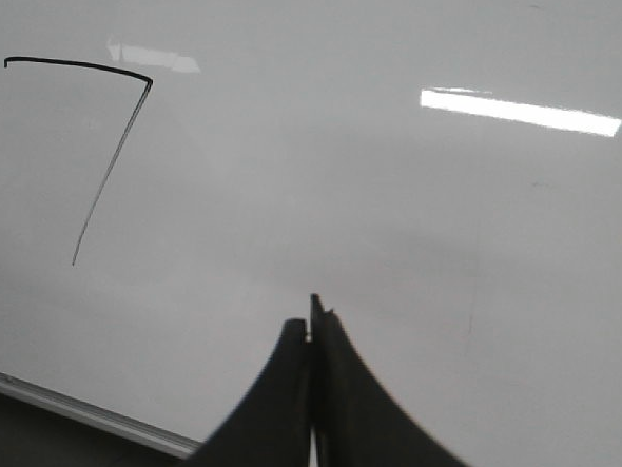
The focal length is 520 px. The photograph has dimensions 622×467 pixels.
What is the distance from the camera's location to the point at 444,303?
34.6 centimetres

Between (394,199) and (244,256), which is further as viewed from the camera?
(244,256)

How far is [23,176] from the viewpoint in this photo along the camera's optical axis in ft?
1.394

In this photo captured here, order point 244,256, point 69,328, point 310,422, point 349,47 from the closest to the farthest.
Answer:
point 310,422 < point 349,47 < point 244,256 < point 69,328

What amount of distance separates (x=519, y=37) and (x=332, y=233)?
0.543 ft

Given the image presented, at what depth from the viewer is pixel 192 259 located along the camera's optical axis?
1.297ft

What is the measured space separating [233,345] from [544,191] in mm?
243

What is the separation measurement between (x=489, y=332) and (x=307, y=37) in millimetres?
226

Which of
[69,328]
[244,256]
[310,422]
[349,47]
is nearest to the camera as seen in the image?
[310,422]

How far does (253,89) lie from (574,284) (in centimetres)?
24.0

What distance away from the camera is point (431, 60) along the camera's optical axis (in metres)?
0.318

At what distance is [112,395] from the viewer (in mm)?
444

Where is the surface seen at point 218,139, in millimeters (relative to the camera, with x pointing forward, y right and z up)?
(370, -66, 67)

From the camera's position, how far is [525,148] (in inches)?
12.31

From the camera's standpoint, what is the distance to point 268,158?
36.1 centimetres

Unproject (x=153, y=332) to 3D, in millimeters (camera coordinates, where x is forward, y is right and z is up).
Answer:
(419, -126, -79)

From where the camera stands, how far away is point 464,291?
1.117 ft

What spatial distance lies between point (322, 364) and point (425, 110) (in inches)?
10.33

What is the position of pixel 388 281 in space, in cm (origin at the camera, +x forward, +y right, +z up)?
(35.4, 5.2, -3.3)

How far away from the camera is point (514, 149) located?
31.5 centimetres

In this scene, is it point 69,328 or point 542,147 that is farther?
point 69,328

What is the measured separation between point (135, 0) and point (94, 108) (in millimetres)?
86

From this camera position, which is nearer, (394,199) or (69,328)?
(394,199)
